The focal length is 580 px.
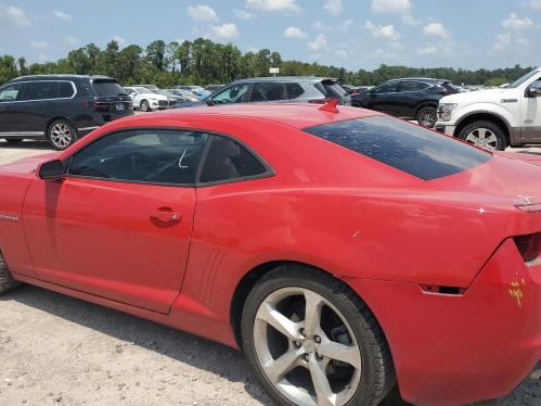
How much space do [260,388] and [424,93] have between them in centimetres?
1580

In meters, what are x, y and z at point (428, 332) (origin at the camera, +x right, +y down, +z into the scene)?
(0.63, 0.52, 2.29)

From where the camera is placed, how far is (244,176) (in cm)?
290

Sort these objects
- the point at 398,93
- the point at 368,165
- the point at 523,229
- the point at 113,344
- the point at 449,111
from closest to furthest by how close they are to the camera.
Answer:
the point at 523,229
the point at 368,165
the point at 113,344
the point at 449,111
the point at 398,93

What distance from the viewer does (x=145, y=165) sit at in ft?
11.4

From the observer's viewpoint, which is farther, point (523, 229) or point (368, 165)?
point (368, 165)

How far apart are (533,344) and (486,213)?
0.54 meters

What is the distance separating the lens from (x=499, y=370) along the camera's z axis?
88.5 inches

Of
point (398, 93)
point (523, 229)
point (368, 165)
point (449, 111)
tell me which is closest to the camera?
point (523, 229)

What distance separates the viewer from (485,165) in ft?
10.1

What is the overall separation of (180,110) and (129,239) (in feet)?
2.88

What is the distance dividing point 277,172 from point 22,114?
12807 millimetres

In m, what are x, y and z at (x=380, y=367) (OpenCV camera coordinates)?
(0.46, 0.69, 2.42)

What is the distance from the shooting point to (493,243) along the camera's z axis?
85.6 inches

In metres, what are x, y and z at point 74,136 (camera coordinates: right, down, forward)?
(-4.53, -1.54, 13.54)

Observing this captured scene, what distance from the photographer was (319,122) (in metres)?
3.11

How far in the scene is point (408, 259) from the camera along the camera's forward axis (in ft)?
7.51

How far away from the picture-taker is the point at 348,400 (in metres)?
2.53

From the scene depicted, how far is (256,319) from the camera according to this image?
109 inches

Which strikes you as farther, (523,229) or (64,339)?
(64,339)

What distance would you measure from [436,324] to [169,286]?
1485 millimetres

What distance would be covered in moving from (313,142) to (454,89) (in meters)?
17.2

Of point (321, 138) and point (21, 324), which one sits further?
point (21, 324)
